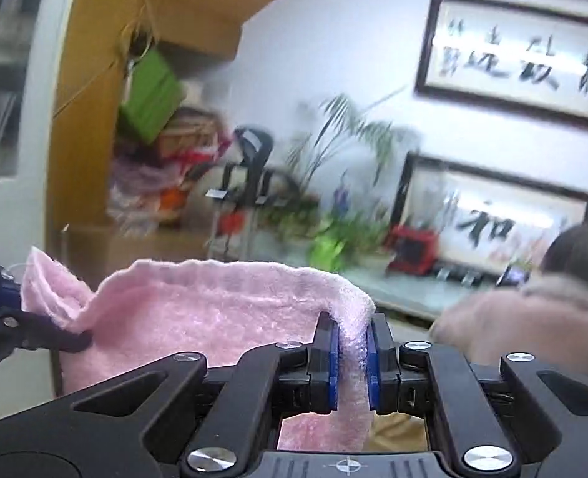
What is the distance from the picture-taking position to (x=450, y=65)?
1936mm

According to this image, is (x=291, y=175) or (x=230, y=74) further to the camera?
(x=230, y=74)

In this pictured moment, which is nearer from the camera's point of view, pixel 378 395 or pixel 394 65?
pixel 378 395

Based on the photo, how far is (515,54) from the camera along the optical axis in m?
1.800

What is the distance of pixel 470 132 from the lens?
1934 mm

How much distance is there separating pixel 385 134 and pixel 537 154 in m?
0.685

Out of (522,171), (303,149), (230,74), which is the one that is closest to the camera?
(522,171)

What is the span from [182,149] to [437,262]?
131.5 cm

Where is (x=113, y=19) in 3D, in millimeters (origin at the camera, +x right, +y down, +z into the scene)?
(-795, -910, 1725)

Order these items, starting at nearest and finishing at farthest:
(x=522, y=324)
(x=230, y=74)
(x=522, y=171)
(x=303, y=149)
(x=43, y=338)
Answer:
(x=43, y=338) → (x=522, y=324) → (x=522, y=171) → (x=303, y=149) → (x=230, y=74)

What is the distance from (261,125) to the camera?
2.381m

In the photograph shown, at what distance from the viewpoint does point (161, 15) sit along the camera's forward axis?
6.386 ft

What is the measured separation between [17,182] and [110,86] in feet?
2.705

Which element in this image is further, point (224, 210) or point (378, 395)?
point (224, 210)

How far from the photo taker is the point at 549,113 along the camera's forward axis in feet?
5.801

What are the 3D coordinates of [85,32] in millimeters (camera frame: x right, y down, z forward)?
(-871, -812, 1626)

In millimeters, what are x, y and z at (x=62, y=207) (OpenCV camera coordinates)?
(-940, -114, 1715)

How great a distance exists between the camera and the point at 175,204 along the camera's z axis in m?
2.193

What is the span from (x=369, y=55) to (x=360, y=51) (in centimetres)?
5.4

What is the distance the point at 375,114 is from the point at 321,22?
0.572m

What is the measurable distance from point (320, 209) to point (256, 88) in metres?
0.811

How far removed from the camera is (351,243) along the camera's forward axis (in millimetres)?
1752

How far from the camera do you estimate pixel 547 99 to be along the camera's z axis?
69.48 inches
